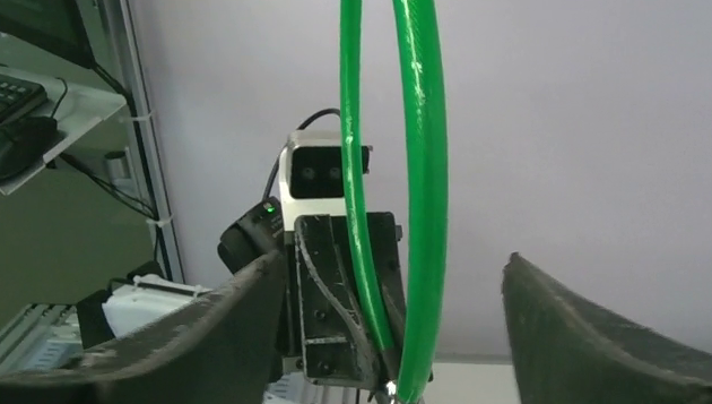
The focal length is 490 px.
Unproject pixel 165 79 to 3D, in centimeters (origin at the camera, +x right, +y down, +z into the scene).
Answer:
(-24.9, -16.1, 66.8)

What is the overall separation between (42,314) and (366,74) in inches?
27.40

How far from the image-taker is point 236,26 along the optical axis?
62.5cm

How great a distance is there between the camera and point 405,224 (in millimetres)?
738

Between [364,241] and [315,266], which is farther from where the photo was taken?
[315,266]

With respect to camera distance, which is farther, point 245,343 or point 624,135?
point 624,135

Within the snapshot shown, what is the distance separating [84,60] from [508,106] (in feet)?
1.61

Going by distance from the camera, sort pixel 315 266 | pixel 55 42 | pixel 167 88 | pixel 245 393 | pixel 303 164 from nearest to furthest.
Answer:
pixel 245 393
pixel 315 266
pixel 303 164
pixel 55 42
pixel 167 88

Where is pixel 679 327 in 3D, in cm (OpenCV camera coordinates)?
(55.6, 21.6, 78.3)

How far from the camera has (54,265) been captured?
846mm

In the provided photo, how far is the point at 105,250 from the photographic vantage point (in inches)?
31.96

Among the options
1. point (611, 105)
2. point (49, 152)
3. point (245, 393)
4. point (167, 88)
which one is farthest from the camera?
point (167, 88)

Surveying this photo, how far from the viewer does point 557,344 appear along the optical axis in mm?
93

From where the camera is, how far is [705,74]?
1.941 feet

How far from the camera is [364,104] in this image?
2.149 ft

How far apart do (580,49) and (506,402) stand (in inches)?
19.91

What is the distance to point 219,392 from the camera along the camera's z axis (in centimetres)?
9.4

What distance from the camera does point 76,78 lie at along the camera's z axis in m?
0.67

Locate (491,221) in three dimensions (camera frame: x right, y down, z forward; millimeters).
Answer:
(206, 29, 725)

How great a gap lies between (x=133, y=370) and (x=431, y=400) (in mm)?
706

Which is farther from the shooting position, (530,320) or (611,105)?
(611,105)

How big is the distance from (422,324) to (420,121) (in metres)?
0.07

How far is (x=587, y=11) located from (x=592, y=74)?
79 mm
